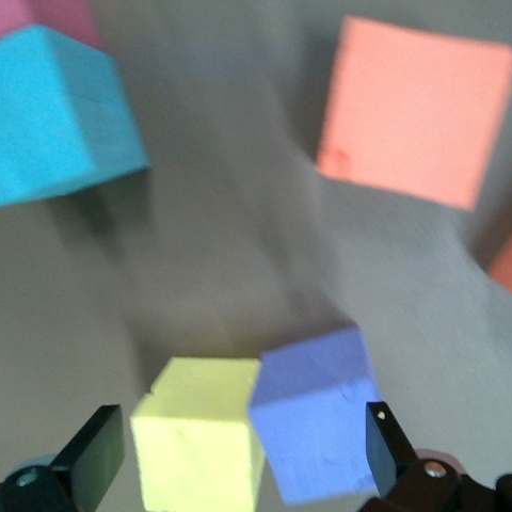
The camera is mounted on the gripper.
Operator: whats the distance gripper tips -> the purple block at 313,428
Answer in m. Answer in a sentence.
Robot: The gap between the jaw tips and the purple block at 313,428 is about 0.049 metres.
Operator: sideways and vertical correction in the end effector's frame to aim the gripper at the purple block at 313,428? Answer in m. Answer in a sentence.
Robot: The sideways and vertical offset from the gripper's axis to the purple block at 313,428 is 0.030 metres right and 0.025 metres down.
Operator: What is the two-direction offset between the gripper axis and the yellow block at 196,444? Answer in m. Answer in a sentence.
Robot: Aligning the claw with the yellow block at 196,444 in the gripper's frame takes 0.026 metres left and 0.036 metres down.
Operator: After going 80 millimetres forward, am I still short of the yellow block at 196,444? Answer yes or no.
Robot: No
